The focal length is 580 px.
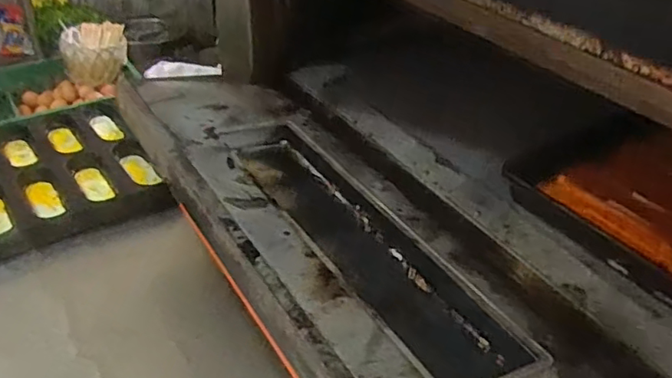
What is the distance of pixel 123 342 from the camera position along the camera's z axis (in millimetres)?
822

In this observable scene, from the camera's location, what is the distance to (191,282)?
2.982 ft

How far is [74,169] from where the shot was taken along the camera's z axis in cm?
113.0

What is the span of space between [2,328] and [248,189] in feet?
1.48

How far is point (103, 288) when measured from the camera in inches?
35.36

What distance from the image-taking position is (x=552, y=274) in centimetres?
68.0

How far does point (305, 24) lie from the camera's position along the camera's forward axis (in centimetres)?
106.4

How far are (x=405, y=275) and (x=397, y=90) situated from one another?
39.2cm

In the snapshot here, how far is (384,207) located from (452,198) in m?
0.10

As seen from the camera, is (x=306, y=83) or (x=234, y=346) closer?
(x=234, y=346)

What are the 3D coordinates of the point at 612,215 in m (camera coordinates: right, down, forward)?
(0.334, 0.035, 0.745)

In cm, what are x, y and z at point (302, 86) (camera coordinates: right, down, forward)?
(-6.4, -18.5, 107.6)

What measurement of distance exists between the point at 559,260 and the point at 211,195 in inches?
16.45

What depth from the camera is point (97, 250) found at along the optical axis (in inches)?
38.31

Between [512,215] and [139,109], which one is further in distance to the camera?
[139,109]

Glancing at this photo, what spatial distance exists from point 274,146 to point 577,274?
47.8 cm

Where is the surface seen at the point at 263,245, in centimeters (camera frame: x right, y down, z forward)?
(-8.3, 6.4, 64.4)

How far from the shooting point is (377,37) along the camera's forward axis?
107.4 centimetres

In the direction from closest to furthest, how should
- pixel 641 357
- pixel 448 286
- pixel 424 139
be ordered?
pixel 641 357 → pixel 448 286 → pixel 424 139

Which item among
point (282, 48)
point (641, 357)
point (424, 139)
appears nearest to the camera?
point (641, 357)

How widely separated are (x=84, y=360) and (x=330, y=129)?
1.686ft

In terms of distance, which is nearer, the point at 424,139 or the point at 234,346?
the point at 234,346

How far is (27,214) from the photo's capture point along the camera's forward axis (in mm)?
1025
